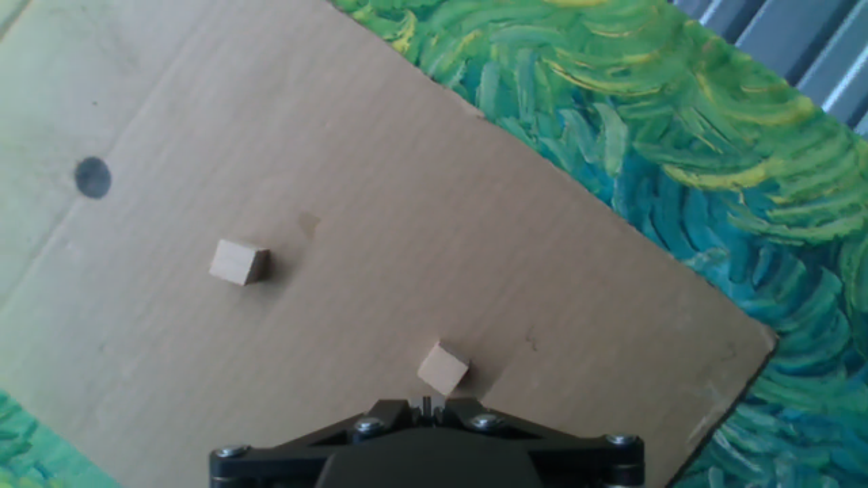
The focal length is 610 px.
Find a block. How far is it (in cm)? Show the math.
Pixel: (239, 262)
Endpoints: (216, 255), (263, 270)
Size in the image = sqrt((263 - 216)**2 + (270 - 255)**2) = 49 px
Real size ~ 2.6 cm
Depth = focal length * real size / size in the image = 610 * 2.6 / 49 = 32.4 cm
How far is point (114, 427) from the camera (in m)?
0.346
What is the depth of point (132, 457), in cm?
34.6
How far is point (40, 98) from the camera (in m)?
0.340
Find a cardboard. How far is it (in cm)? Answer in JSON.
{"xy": [296, 148], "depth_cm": 33.4}
